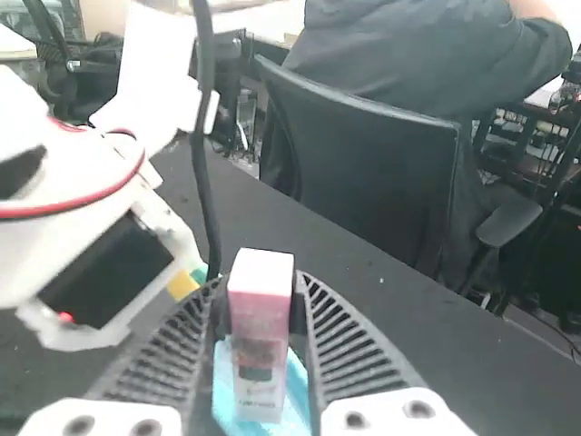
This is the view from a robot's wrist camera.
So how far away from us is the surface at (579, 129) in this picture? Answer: 848 millimeters.
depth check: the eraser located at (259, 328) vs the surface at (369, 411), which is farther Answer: The eraser located at (259, 328).
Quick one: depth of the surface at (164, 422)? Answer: 72 millimeters.
